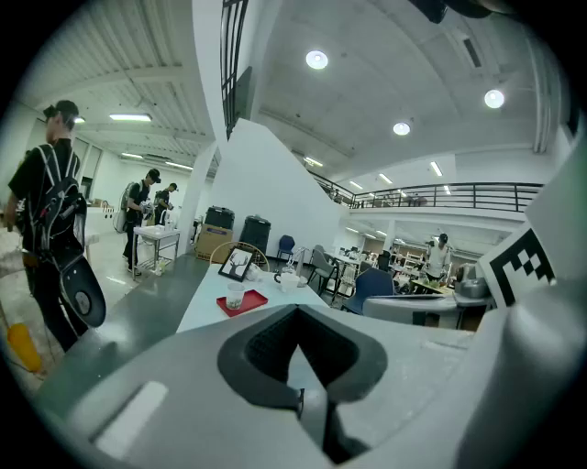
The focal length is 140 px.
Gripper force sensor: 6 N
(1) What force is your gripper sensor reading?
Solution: 6 N
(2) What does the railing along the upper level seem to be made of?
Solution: It seems to be made of dark metal.
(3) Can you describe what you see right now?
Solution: I see my gripper in front of a table in a large, bright indoor workspace, with several people standing around, chairs, and a railed upper level in the background.
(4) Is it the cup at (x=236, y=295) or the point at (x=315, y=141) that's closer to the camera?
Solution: The cup at (x=236, y=295)
